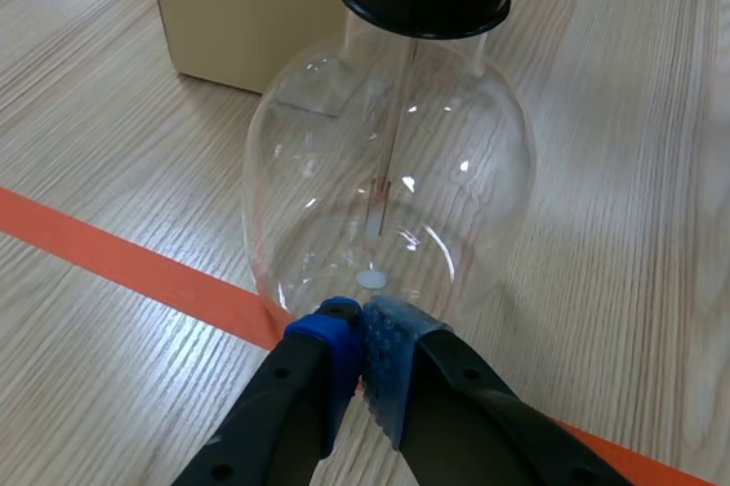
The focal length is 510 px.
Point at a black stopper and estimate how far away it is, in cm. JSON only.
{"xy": [415, 8], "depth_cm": 10.4}
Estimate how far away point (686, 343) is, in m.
0.20
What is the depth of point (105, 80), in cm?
27.0
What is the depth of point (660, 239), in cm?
22.2
